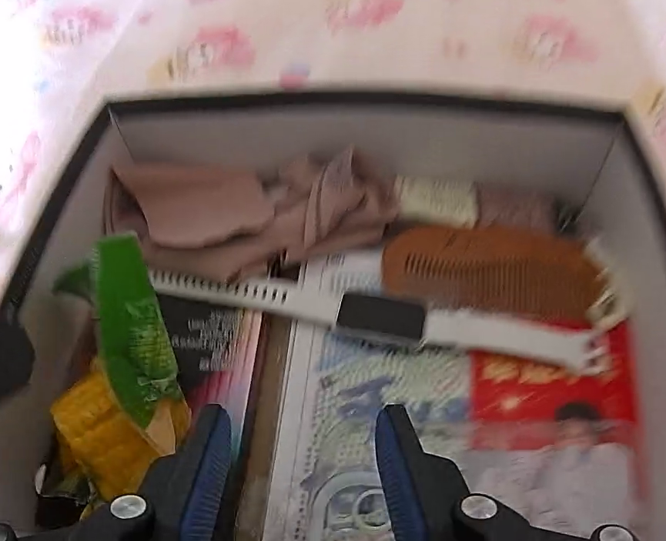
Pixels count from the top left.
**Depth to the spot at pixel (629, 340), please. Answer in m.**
Roughly 0.201 m.

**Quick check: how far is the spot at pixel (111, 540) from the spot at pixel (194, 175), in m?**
Close to 0.221 m.

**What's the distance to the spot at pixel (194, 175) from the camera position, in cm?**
Somewhere near 25.7 cm.

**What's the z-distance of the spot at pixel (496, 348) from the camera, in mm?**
Close to 206 mm.

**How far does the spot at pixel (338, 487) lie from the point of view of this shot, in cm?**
Around 18.4 cm.

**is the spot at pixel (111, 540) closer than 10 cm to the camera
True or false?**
true

